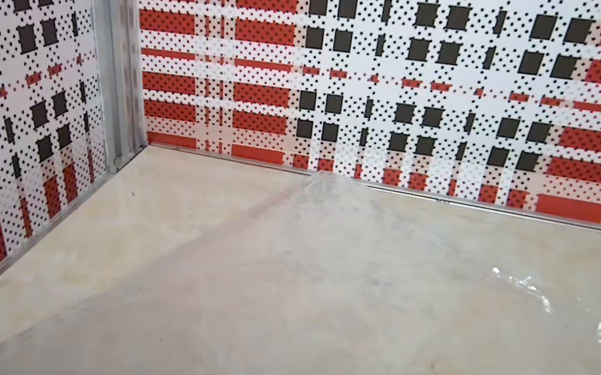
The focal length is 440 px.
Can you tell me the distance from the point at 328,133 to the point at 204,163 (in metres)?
0.150

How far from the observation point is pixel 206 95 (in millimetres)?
518

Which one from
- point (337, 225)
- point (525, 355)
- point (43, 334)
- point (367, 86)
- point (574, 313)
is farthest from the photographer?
point (367, 86)

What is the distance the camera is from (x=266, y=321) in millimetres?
313

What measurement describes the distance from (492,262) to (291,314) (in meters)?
0.193

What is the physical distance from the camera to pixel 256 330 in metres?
0.304

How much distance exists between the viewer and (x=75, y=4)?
41.4cm

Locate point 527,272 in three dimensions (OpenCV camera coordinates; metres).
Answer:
(0.188, 0.066, 0.399)

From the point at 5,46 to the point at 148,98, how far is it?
19.8 centimetres

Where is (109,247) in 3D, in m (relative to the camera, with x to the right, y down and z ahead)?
(-0.164, 0.047, 0.360)

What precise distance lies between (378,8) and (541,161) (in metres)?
0.240

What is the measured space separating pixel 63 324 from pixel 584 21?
1.674 feet

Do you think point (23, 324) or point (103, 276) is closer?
point (23, 324)

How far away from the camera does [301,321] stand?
12.54 inches

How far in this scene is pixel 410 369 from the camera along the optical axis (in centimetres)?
29.7

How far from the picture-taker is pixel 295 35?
0.476 m

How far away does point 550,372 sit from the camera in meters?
0.311

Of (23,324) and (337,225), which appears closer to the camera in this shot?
(23,324)

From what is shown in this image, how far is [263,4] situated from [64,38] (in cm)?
20.7

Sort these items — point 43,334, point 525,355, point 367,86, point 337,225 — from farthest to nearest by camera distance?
point 367,86 → point 337,225 → point 525,355 → point 43,334

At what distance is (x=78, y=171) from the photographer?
473mm

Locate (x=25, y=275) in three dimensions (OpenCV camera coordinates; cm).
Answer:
(-21.2, 6.4, 31.9)

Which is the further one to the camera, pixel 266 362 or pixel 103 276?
pixel 103 276
